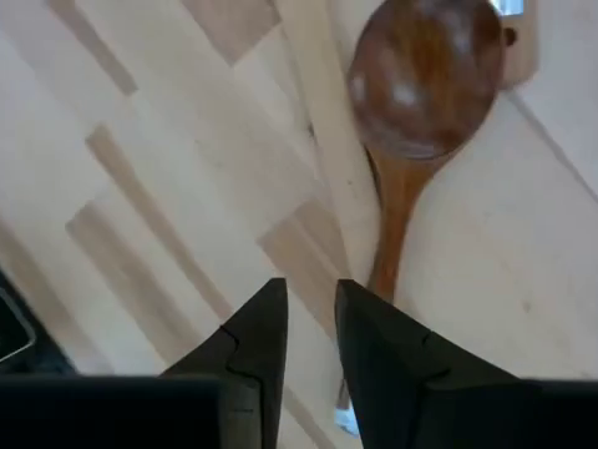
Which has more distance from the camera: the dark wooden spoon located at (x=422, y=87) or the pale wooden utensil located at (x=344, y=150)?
pale wooden utensil
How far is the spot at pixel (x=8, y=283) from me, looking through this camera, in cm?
23.3
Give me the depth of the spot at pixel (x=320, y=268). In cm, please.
20.2
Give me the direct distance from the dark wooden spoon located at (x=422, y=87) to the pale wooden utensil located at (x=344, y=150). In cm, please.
4.7
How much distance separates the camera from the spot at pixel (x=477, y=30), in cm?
15.0
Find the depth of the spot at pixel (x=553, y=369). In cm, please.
19.2
